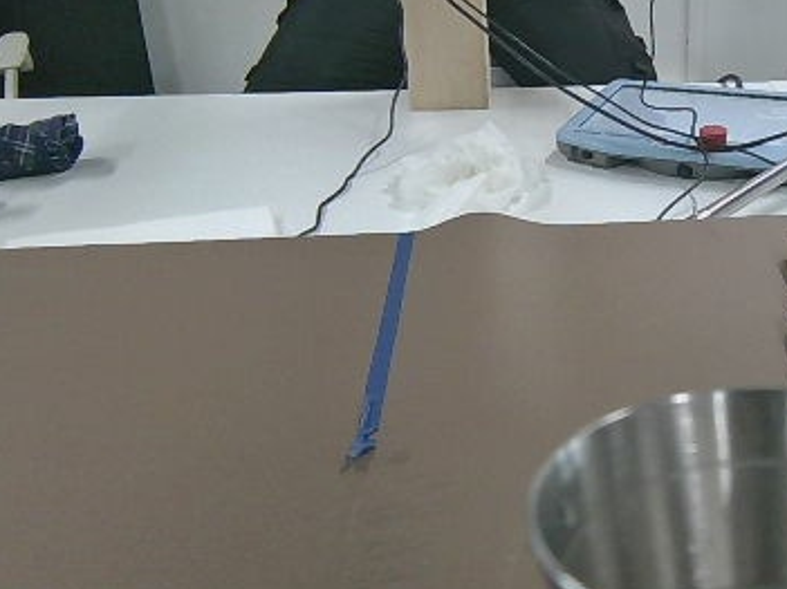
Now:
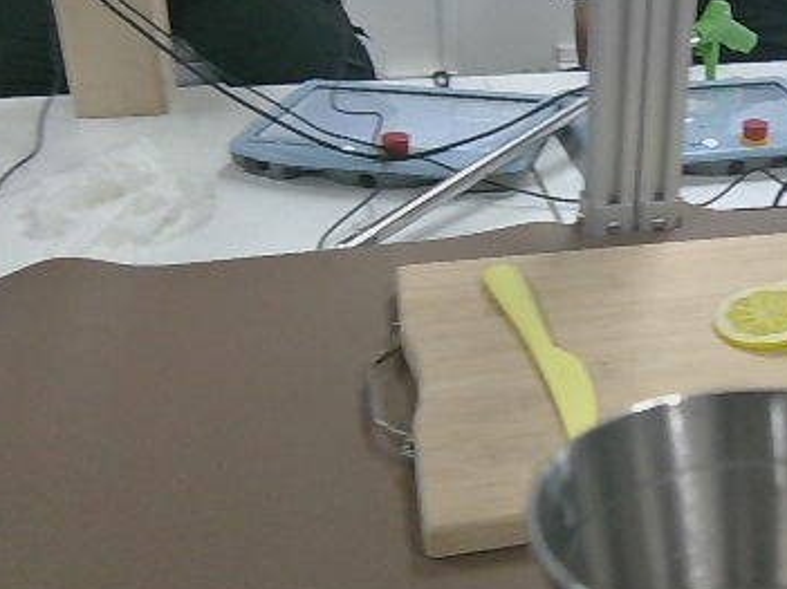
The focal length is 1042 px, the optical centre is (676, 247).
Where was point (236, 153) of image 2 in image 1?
[563, 142]
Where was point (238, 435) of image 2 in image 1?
[681, 373]
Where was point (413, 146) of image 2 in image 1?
[729, 139]
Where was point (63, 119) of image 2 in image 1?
[399, 110]
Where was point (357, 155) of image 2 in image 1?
[678, 146]
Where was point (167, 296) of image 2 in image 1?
[576, 252]
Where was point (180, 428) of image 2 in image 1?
[626, 364]
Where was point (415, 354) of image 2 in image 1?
out of view
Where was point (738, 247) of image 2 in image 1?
out of view
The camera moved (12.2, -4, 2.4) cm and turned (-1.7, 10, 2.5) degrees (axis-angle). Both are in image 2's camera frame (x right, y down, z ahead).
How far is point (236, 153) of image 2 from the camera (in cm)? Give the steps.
Match in image 1: (563, 142)
Lens distortion: small
With the camera's turn undone = (563, 142) rotated by (1.7, -10, -2.5) degrees = (367, 116)
Shift in x = 367 - 236 = 131 px
Pixels from centre = 367 - 676 = -309 px
Depth = (focal length * move right - pixels from centre * move ahead) / shift = (1042 * 12.2 - (-309) * 2.4) / 131 = (12712.4 - (-741.6)) / 131 = 13454 / 131 = 102.7 cm
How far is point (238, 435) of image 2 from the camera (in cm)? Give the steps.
Match in image 1: (681, 373)
Lens distortion: small
With the camera's turn undone = (681, 373) rotated by (1.7, -10, -2.5) degrees = (503, 347)
Shift in x = 503 - 238 = 265 px
Pixels from centre = 503 - 676 = -173 px
Depth = (focal length * move right - pixels from centre * move ahead) / shift = (1042 * 12.2 - (-173) * 2.4) / 265 = (12712.4 - (-415.2)) / 265 = 13127.6 / 265 = 49.5 cm
